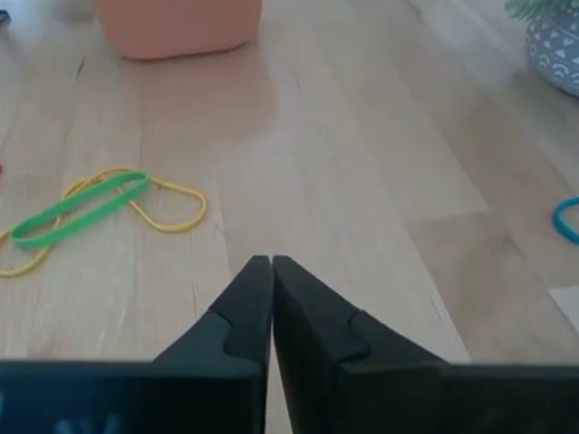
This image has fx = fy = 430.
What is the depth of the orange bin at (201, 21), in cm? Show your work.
Actual span ≈ 12.1 cm
Edges: (98, 18), (260, 18)
Apparent span = 260 − 98 = 162 px
Depth = focal length × actual span / apparent span = 430 × 12.1 / 162 = 32.1 cm
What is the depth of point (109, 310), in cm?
19.9
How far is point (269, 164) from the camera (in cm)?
25.7
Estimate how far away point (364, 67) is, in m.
0.319
